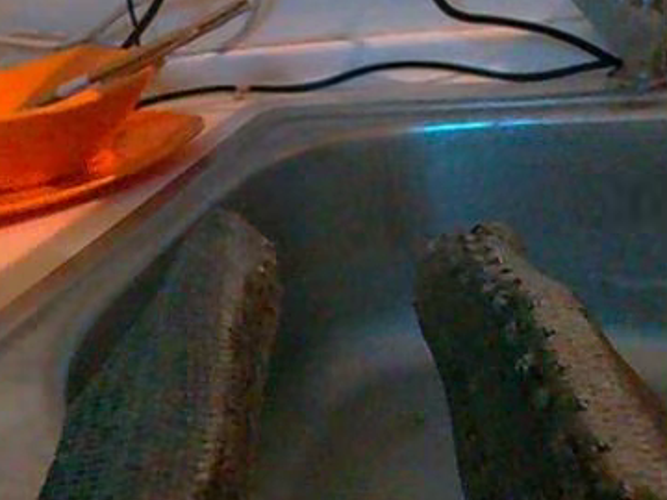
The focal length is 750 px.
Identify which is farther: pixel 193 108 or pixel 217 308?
pixel 193 108

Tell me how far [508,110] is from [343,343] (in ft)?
0.623

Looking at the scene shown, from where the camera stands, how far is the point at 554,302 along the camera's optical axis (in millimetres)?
78

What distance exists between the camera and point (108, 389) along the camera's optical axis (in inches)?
2.67

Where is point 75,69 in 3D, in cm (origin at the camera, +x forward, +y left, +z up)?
(52.7, 19.1, 13.3)

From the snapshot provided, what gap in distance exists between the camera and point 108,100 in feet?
1.377

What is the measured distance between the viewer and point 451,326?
9.3 cm

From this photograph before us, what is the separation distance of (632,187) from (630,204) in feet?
0.036

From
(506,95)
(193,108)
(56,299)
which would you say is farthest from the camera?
(193,108)

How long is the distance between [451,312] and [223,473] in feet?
0.133

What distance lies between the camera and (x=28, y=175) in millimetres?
436

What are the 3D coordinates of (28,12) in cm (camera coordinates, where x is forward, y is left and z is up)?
(63.1, 27.2, 21.1)

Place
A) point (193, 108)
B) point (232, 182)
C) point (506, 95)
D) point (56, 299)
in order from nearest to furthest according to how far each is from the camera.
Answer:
point (56, 299) → point (232, 182) → point (506, 95) → point (193, 108)

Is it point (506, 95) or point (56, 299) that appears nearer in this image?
point (56, 299)

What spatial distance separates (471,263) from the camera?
0.089 metres

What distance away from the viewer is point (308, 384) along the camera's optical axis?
0.485 meters

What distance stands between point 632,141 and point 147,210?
29.2 cm

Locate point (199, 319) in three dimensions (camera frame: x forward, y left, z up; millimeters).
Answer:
(74, 14, -7)

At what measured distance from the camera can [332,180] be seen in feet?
1.586

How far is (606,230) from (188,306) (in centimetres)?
44.4

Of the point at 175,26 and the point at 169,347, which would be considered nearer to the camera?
the point at 169,347

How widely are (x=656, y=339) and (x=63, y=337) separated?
0.376 m

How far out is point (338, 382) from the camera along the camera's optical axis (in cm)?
49.8
